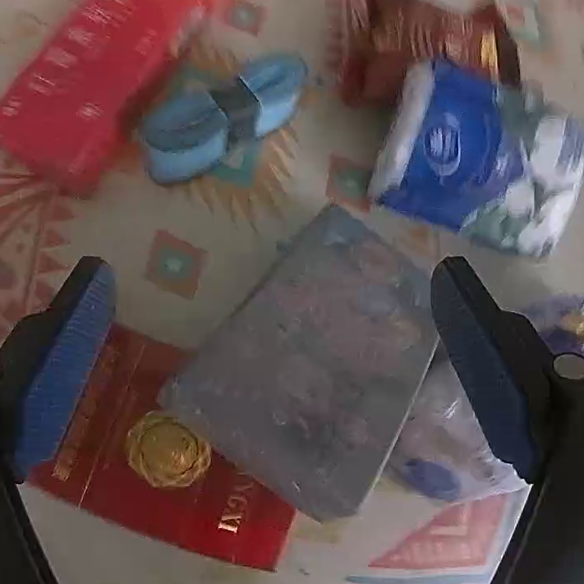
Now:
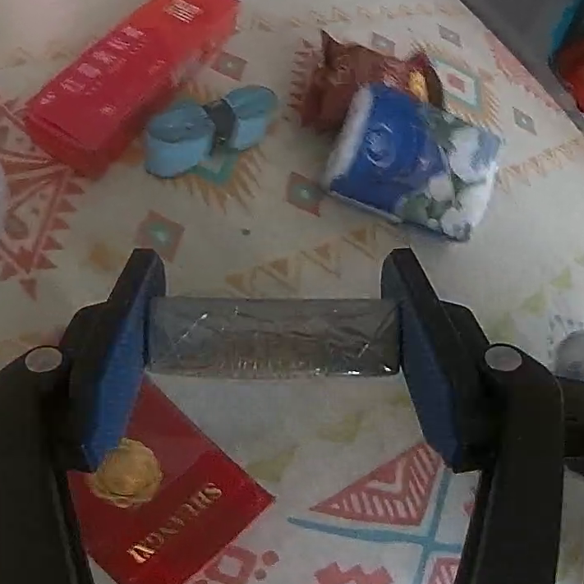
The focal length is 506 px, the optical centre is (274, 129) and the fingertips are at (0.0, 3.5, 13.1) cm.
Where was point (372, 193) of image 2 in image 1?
[434, 207]
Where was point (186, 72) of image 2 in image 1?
[188, 37]
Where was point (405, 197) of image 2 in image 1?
[476, 212]
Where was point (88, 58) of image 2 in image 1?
[62, 40]
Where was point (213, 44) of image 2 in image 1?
out of view
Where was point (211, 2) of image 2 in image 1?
out of view
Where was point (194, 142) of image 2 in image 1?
[202, 145]
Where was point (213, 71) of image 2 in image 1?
[224, 26]
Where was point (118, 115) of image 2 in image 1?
[104, 113]
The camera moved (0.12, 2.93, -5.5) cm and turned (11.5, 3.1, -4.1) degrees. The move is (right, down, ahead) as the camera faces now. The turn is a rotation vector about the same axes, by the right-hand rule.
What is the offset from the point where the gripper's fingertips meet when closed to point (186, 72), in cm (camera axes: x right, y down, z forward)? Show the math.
Same point in image 1: (188, 37)
Lens distortion: small
Without the rotation = (188, 37) rotated by (-11.5, -3.1, 4.1) degrees = (164, 132)
Parallax in y = 132 - 72 = 60 px
Pixels from centre = 132 - 129 = 3 px
Depth = (focal length · move down - pixels from centre · move ahead) / parallax = (506 · 2.93 - 3 · (-5.5)) / 60 = (1482.58 - (-16.5)) / 60 = 1499.08 / 60 = 25.0 cm
Right of the camera = (x - centre x) · depth / focal length = (186 - 274) · 25.0 / 506 = -4.3 cm
Down from the camera = (y - centre y) · depth / focal length = (72 - 129) · 25.0 / 506 = -2.8 cm
Offset = (right, down, depth) - fingertips = (-4.3, -2.8, 25.0) - (0.0, 3.5, 13.1) = (-4.3, -6.3, 11.9) cm
Between the fingers? no
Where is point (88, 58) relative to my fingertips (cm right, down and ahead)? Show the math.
Same point in image 1: (62, 40)
Lens distortion: large, but it has little effect on this depth
Without the rotation = (62, 40) rotated by (-11.5, -3.1, 4.1) degrees = (37, 126)
Parallax in y = 126 - 58 = 68 px
Pixels from centre = 126 - 129 = -3 px
Depth = (focal length · move down - pixels from centre · move ahead) / parallax = (506 · 2.93 - (-3) · (-5.5)) / 68 = (1482.58 - 16.5) / 68 = 1466.08 / 68 = 21.6 cm
Right of the camera ≈ -8.4 cm
Down from the camera ≈ -3.2 cm
Offset = (right, down, depth) - fingertips = (-8.4, -3.2, 21.6) - (0.0, 3.5, 13.1) = (-8.4, -6.7, 8.5) cm
Between the fingers? no
